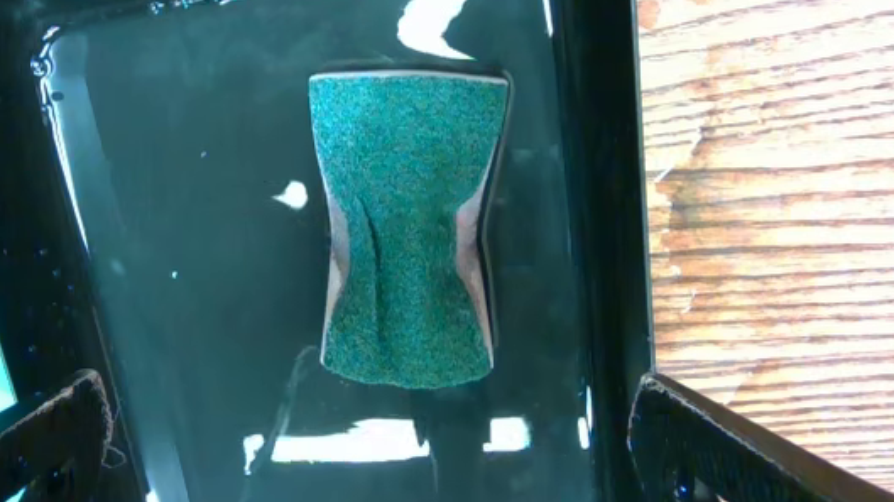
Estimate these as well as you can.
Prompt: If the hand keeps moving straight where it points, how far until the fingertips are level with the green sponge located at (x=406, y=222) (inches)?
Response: 2.6

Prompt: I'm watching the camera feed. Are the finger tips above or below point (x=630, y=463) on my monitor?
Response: above

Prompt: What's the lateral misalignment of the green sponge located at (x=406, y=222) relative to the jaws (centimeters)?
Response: right 1.1

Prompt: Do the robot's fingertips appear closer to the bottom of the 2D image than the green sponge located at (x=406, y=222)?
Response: yes

